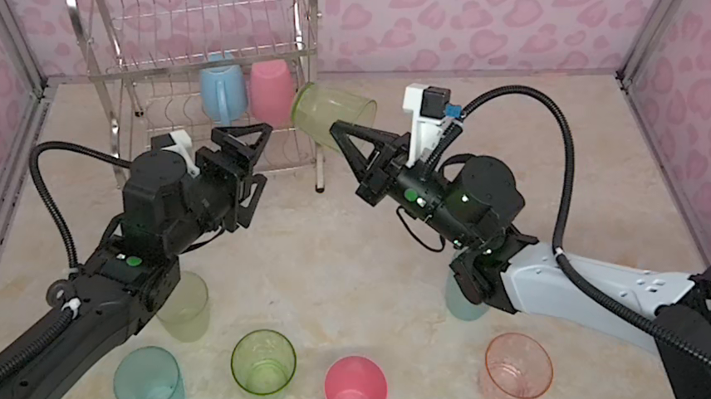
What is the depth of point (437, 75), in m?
1.25
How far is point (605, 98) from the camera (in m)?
1.21
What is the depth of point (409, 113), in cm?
69.7
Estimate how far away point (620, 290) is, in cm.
53.2
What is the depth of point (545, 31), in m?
1.20
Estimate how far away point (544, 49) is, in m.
1.22
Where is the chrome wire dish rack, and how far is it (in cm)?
(228, 10), 117.3 cm
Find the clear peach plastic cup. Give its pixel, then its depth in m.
(516, 369), 0.858 m
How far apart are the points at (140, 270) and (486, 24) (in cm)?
83.0
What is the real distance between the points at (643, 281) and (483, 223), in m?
0.16
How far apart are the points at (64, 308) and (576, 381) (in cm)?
69.3
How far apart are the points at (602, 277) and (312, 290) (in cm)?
47.8
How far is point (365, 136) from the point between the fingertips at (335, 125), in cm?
4.7
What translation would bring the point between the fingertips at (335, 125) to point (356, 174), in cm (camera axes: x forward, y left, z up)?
-1.9, -2.5, -5.9
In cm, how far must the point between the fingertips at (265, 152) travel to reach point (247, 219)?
9.1
